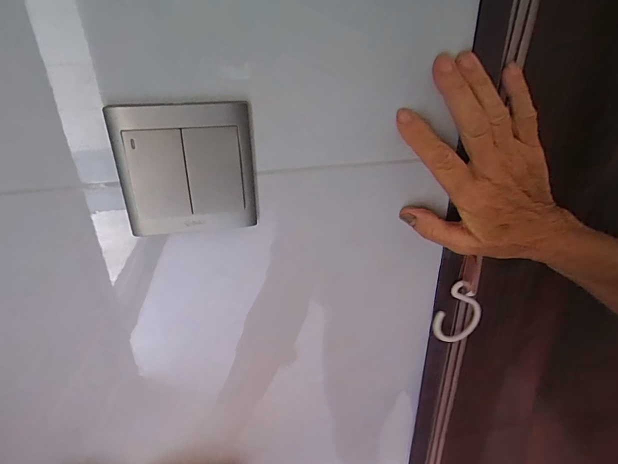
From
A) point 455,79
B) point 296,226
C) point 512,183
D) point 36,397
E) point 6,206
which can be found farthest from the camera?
point 6,206

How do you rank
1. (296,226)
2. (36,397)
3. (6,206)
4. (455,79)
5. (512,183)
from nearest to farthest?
(455,79), (512,183), (296,226), (36,397), (6,206)

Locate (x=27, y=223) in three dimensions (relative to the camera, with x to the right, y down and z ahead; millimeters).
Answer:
(-1149, -36, 1483)

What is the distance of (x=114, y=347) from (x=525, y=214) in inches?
38.87

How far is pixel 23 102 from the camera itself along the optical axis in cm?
128.6

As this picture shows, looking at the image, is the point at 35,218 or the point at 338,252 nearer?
the point at 338,252

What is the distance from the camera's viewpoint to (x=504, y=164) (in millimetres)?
261

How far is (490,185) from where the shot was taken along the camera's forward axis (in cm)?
26.2

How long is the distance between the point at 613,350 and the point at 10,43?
169.2cm

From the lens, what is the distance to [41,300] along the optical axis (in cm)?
87.6

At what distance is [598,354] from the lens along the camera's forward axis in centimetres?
40.1

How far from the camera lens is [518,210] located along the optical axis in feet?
0.880

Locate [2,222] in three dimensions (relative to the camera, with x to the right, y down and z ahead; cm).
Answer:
(-120.6, -3.8, 143.0)

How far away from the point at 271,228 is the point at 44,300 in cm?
67.2

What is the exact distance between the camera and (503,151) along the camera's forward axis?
0.261 m

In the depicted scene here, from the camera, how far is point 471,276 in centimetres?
33.0

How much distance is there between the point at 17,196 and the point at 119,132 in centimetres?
157.5

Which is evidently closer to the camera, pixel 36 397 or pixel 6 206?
pixel 36 397

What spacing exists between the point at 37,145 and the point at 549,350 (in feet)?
5.501

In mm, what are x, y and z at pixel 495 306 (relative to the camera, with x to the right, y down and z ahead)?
(195, 78, 380)

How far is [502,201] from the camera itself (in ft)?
0.871

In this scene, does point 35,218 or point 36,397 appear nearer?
point 36,397

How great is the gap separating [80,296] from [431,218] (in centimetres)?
95.6
